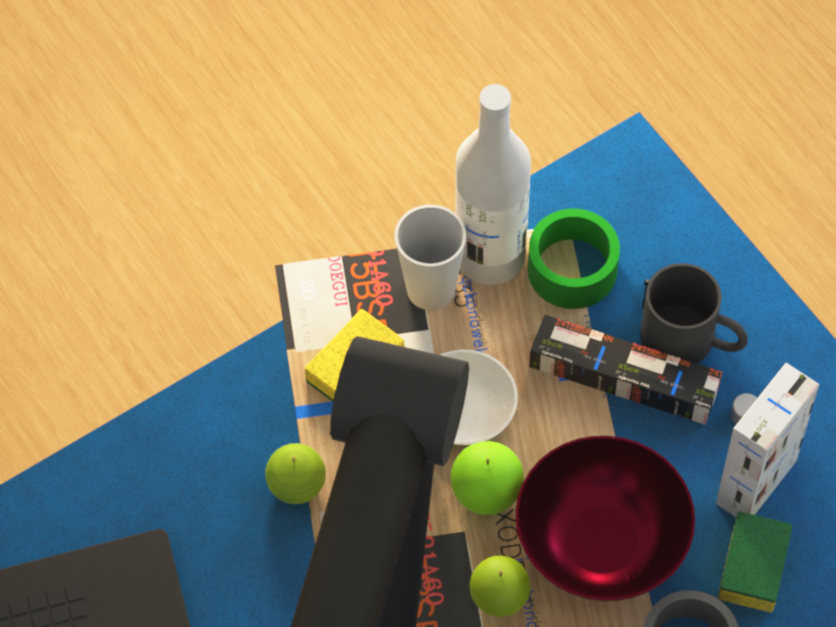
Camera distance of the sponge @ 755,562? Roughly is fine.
2.4 m.
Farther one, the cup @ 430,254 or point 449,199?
Point 449,199, it's more distant.
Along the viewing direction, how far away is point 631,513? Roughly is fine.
Roughly 2.4 m from the viewpoint.
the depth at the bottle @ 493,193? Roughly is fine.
The bottle @ 493,193 sits about 2.4 m away.
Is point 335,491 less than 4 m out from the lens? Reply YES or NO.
YES
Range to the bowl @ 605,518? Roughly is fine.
It's roughly 2.4 m from the lens.
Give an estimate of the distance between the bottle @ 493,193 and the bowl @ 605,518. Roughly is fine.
roughly 0.3 m
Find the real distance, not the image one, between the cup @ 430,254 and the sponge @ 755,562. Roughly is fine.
Roughly 0.5 m.
